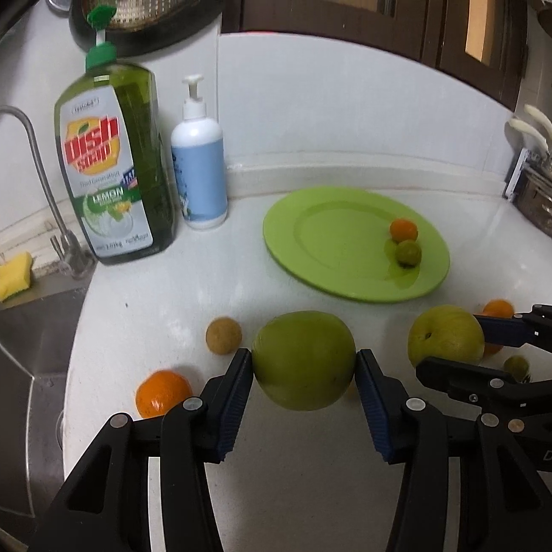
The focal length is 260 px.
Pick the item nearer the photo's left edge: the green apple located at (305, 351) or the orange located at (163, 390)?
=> the orange
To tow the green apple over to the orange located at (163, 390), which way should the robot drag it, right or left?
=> left
